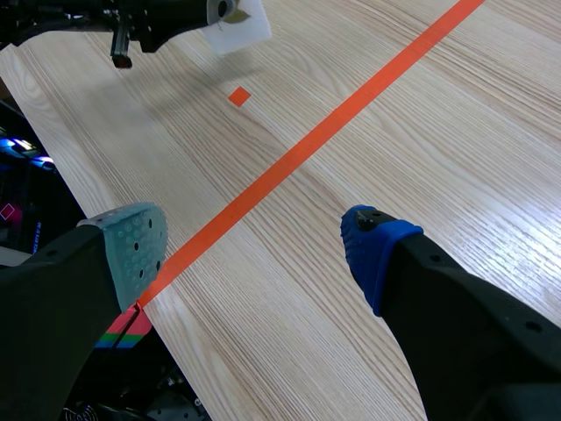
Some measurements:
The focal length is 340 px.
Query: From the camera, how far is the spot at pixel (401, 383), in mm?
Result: Estimated at 252 millimetres.
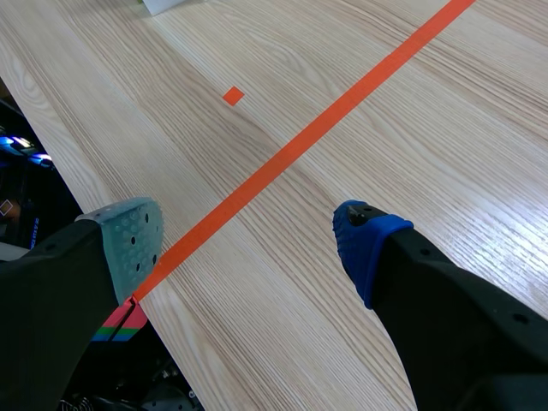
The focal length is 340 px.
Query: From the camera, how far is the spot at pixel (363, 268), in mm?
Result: Estimated at 116 millimetres.
